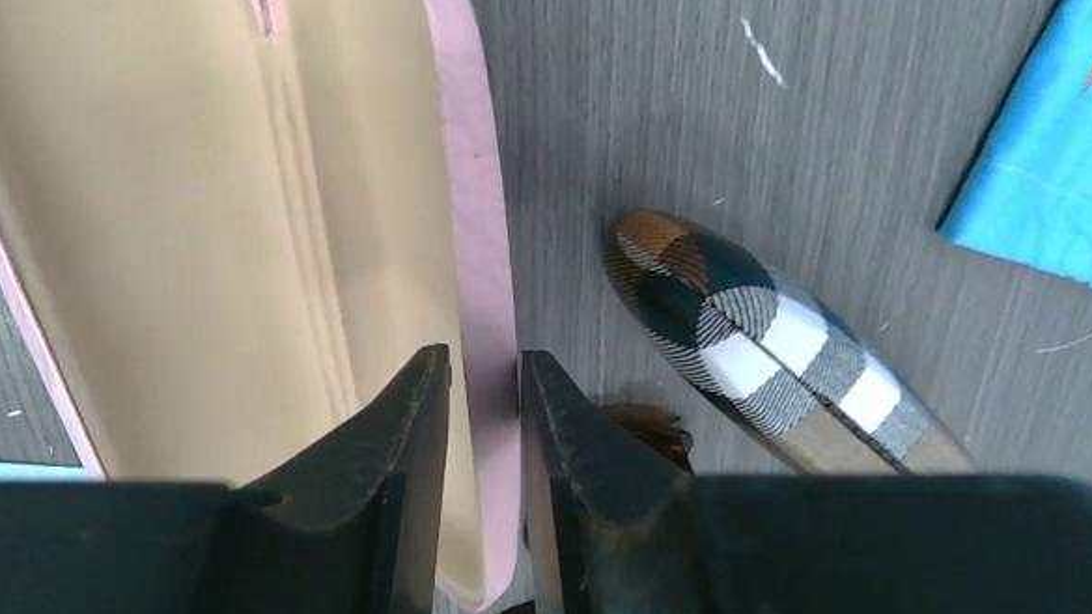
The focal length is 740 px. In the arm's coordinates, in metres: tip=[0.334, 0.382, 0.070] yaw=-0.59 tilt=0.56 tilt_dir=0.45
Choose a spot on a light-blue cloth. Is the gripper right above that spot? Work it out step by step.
Light-blue cloth: pixel (1029, 204)
Going straight down, the gripper lands at: (483, 361)
Offset right in the picture ≈ 0.196 m
Offset up in the picture ≈ 0.004 m
Picture right, in the arm's axes = (cos(yaw), sin(yaw)) = (cos(-0.59), sin(-0.59)) = (0.831, -0.556)
Picture up, in the arm's axes = (-sin(yaw), cos(yaw)) = (0.556, 0.831)
Move = offset right × picture right + offset up × picture up = 0.196 × (0.831, -0.556) + 0.004 × (0.556, 0.831) = (0.165, -0.106) m
New position = tip + move = (0.334, 0.382) + (0.165, -0.106) = (0.499, 0.276) m
Length of the move = √(0.165² + (-0.106)²) = 0.196 m
Lined up (within 0.02 m)? 0.196 ≥ 0.02, so no
